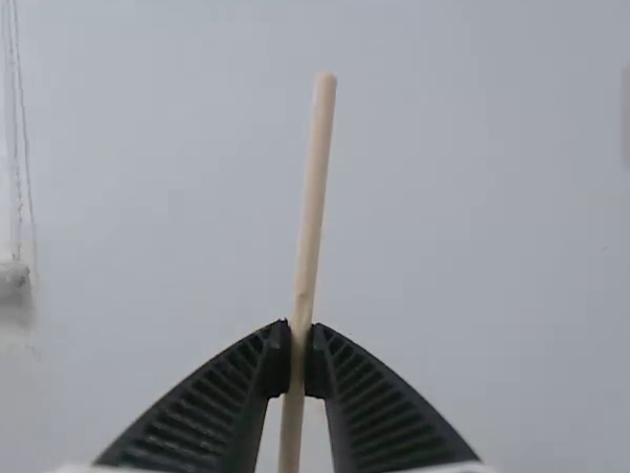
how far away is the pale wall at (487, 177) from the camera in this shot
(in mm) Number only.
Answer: 307
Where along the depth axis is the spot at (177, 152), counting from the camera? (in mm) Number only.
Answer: 410
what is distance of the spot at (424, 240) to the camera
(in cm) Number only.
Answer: 32.6
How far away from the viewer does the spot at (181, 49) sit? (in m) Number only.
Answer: 0.402
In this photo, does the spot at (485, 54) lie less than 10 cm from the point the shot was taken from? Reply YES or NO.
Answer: NO
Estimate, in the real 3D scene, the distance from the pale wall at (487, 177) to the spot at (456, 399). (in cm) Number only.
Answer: 15.2
